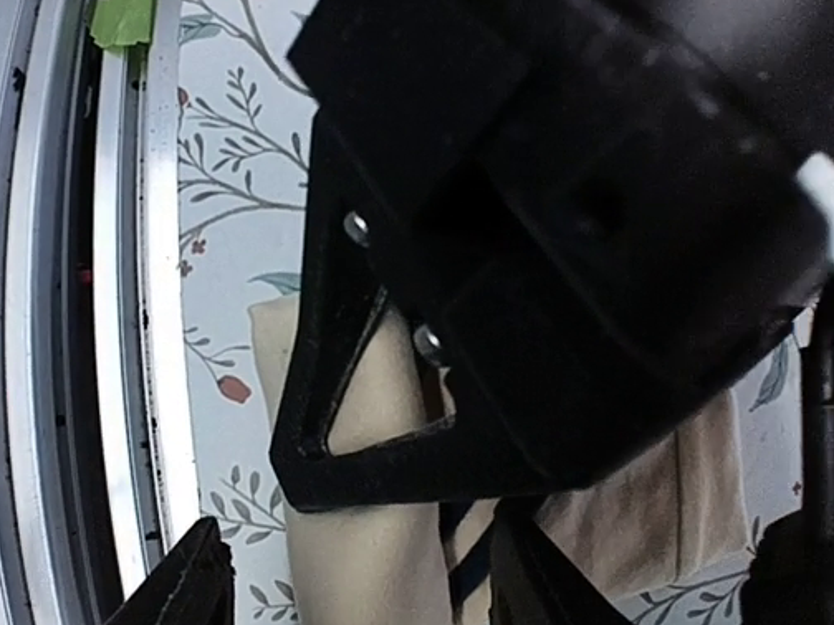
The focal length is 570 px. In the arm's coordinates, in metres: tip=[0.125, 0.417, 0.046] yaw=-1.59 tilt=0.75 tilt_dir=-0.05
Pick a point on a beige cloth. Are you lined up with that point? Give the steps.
Beige cloth: at (371, 566)
Where the gripper would land if lowered straight down: (359, 533)
Error right in the picture ≈ 0.002 m
Error up in the picture ≈ -0.008 m
Picture right, in the arm's axes = (cos(yaw), sin(yaw)) = (cos(-1.59), sin(-1.59)) = (-0.019, -1.000)
Picture up, in the arm's axes = (-sin(yaw), cos(yaw)) = (1.000, -0.019)
Move = error right * picture right + error up * picture up = 0.002 * (-0.019, -1.000) + (-0.008) * (1.000, -0.019) = (-0.008, -0.002) m
Goal = tip + move = (0.125, 0.417) + (-0.008, -0.002) = (0.117, 0.415) m
Distance to move = sqrt((-0.008)^2 + (-0.002)^2) = 0.008 m
Lined up (within 0.02 m)? 0.008 < 0.02, so yes
